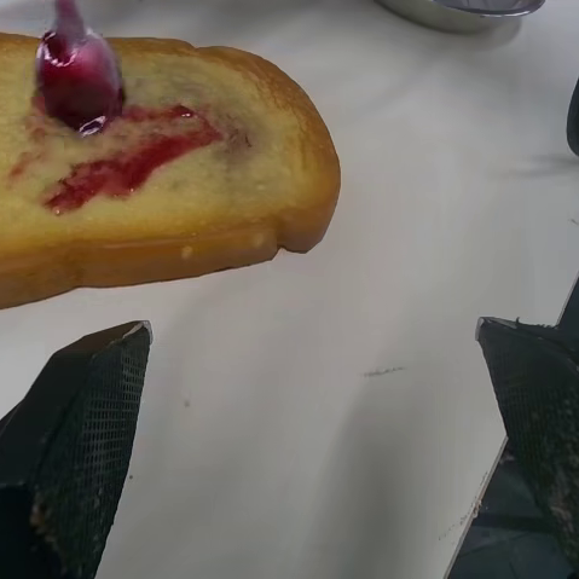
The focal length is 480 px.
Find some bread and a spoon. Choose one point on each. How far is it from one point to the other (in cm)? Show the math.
Bread: at (250, 194), depth ≈ 16.2 cm
Spoon: at (76, 63), depth ≈ 15.3 cm
Gap across the image ≈ 6.9 cm
Depth gap = 16.2 - 15.3 = 0.9 cm
Total distance = √(gap across the image² + depth gap²) = √(6.9² + 0.9²) = 7.0 cm
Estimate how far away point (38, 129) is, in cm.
15.7
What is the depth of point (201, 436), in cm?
13.2
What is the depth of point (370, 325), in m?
0.16
